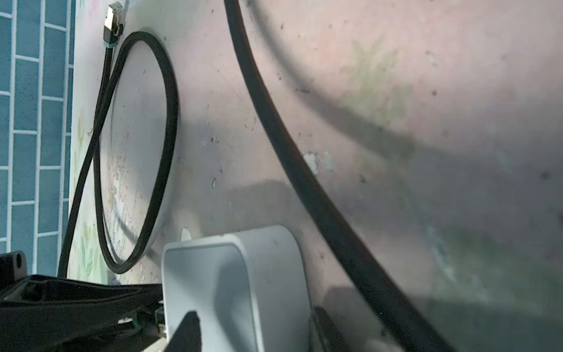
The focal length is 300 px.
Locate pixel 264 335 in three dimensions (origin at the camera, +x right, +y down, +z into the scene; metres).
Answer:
(-0.005, 0.042, 0.090)

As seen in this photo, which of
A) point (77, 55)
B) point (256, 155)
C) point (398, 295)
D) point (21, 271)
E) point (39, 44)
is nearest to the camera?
point (398, 295)

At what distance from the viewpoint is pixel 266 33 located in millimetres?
117

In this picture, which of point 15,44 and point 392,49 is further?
point 15,44

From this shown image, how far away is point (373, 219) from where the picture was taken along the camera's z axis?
8.8 centimetres

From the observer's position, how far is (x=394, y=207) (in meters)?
0.08

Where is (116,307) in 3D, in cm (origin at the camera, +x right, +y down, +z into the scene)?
(-7.7, 5.7, 13.6)

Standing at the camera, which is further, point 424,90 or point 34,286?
point 34,286

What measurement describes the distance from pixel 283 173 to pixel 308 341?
51 mm

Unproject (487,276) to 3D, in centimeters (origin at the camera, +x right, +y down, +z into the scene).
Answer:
(4.3, 1.9, 7.0)

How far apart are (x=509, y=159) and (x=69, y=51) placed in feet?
2.25

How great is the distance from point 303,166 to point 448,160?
0.130 ft

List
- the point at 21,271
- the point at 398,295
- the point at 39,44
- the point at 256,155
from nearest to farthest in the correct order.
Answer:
the point at 398,295
the point at 256,155
the point at 21,271
the point at 39,44

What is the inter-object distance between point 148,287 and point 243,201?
73 mm

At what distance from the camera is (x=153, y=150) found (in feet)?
0.68

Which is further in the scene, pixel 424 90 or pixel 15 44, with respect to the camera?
pixel 15 44

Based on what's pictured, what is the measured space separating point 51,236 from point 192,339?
0.66 meters

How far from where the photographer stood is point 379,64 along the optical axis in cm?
8.4

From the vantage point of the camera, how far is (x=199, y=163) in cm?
15.8

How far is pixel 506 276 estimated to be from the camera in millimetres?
68

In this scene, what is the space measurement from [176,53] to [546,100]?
174 mm

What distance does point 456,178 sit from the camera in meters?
0.07

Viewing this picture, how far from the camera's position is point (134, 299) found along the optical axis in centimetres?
14.4
